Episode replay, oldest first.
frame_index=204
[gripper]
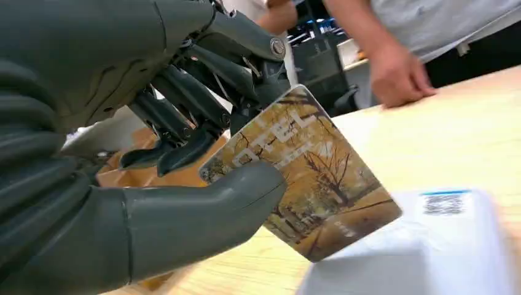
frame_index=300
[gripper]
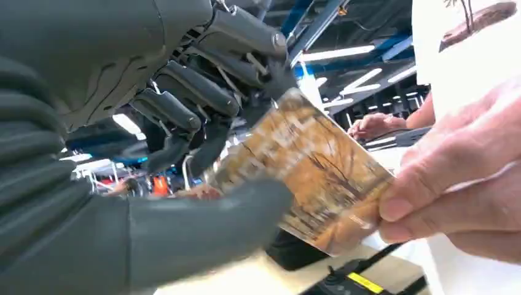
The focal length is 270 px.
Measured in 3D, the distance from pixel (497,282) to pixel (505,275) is 0.01 m.
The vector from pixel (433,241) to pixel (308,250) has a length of 0.45 m.
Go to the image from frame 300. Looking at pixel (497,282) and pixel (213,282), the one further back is pixel (213,282).
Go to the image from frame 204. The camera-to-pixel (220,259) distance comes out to 0.26 m.
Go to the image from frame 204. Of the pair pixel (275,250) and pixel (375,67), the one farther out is pixel (375,67).
